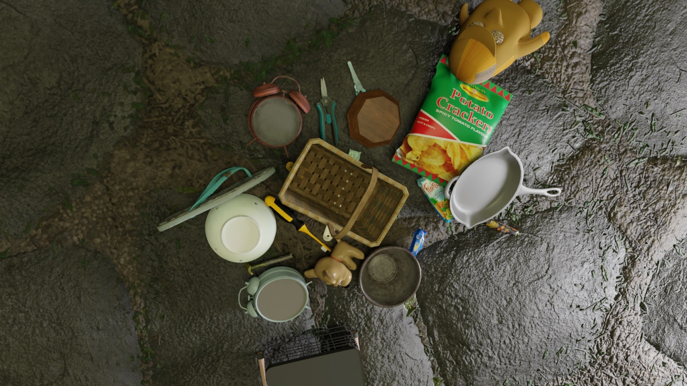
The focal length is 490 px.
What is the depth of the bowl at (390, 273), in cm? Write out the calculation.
Edges: (358, 276), (421, 276)
Actual span parallel to the image plane ≈ 14.4 cm
Apparent span = 421 - 358 = 63 px
Distance from the camera = focal length * actual span / apparent span = 490 * 14.4 / 63 = 112.0 cm
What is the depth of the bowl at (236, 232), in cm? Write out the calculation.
Edges: (204, 228), (276, 228)
Actual span parallel to the image plane ≈ 15.3 cm
Apparent span = 276 - 204 = 72 px
Distance from the camera = focal length * actual span / apparent span = 490 * 15.3 / 72 = 104.1 cm
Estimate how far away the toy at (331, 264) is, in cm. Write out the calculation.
Edges: (347, 242), (325, 283)
Actual span parallel to the image plane ≈ 10.2 cm
Apparent span = sqrt((347 - 325)^2 + (283 - 242)^2) = 47 px
Distance from the camera = focal length * actual span / apparent span = 490 * 10.2 / 47 = 106.3 cm
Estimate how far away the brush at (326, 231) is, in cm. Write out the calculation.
Edges: (355, 150), (327, 241)
Actual span parallel to the image plane ≈ 21.5 cm
Apparent span = sqrt((355 - 327)^2 + (241 - 150)^2) = 95 px
Distance from the camera = focal length * actual span / apparent span = 490 * 21.5 / 95 = 110.9 cm
